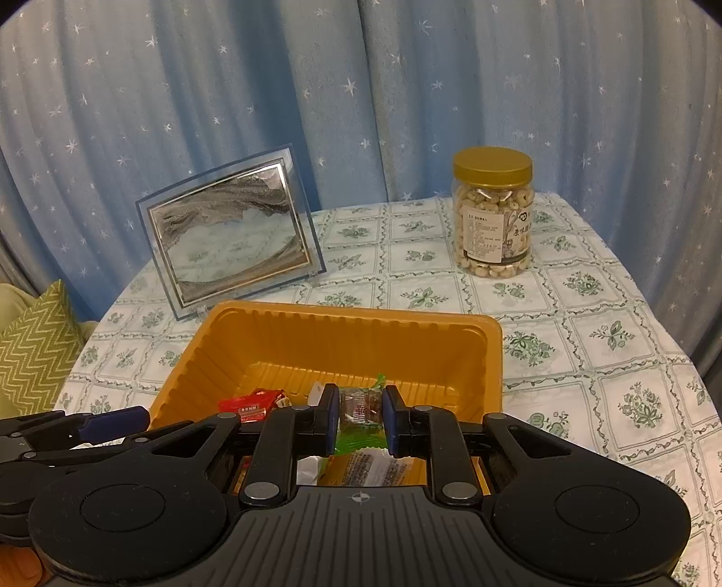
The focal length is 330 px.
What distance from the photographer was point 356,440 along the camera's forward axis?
5.02 inches

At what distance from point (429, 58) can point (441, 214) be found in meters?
0.29

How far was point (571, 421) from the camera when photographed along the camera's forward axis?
236 mm

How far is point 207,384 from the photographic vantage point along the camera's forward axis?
0.29m

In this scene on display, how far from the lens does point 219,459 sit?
2.69 inches

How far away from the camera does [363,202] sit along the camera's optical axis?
1.980 feet

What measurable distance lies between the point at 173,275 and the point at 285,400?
0.818 ft

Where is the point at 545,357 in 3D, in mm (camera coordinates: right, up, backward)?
(178, -43, -288)

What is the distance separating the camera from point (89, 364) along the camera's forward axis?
392 millimetres

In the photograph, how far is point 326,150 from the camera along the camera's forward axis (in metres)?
0.53

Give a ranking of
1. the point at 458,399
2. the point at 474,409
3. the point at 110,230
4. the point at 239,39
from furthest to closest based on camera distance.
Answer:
the point at 110,230 → the point at 239,39 → the point at 458,399 → the point at 474,409

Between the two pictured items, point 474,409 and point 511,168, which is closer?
point 474,409

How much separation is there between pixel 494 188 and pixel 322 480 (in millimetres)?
320

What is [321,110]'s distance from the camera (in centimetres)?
48.3

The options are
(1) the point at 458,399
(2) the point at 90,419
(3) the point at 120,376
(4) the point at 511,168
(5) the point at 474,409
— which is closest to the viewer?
(2) the point at 90,419

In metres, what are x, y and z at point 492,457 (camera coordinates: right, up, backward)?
(0.034, -0.037, -0.077)

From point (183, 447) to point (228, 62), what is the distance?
645mm

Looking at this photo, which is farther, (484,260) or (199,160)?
(199,160)

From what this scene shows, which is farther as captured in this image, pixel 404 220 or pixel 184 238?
pixel 404 220

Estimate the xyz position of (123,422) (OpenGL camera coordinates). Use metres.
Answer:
(-0.158, -0.074, -0.177)

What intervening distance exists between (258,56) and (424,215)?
430mm

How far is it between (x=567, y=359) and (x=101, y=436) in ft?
1.27

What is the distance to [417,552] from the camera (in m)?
0.04
